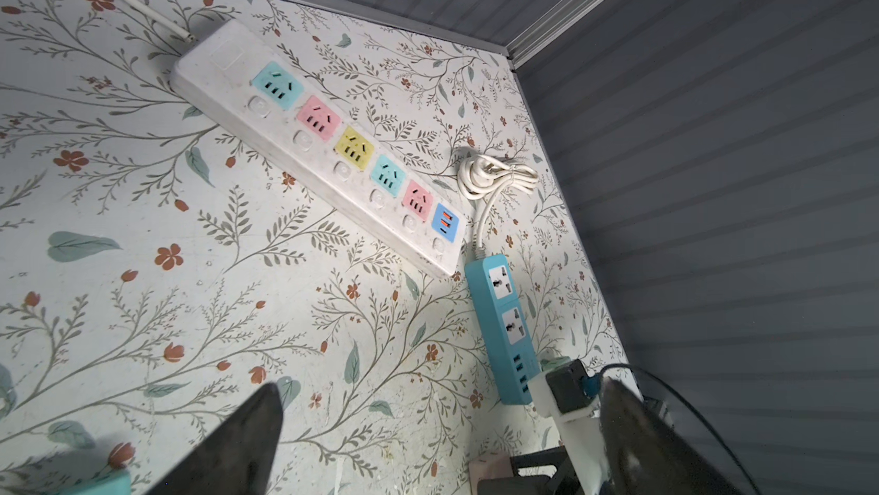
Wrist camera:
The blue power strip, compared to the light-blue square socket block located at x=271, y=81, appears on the right side in the image.
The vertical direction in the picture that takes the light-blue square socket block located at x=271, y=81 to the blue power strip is down.
